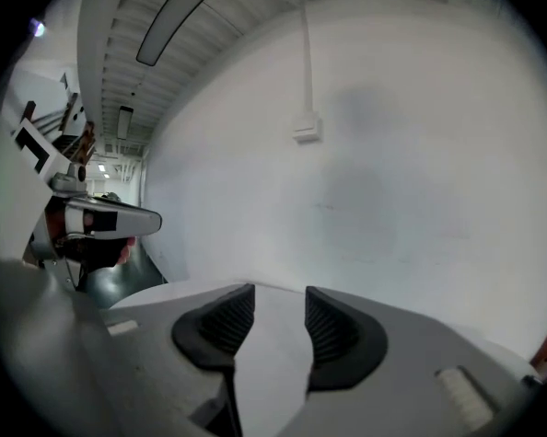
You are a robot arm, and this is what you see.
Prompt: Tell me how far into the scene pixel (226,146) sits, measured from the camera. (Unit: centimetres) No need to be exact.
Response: 67 centimetres

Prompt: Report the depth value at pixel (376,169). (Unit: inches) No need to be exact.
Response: 13 inches

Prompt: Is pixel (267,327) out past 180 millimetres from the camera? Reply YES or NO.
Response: YES

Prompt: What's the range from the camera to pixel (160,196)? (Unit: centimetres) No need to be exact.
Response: 134 centimetres

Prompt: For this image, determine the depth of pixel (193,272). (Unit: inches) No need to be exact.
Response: 36 inches

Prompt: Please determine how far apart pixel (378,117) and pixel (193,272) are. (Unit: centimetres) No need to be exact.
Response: 131 centimetres

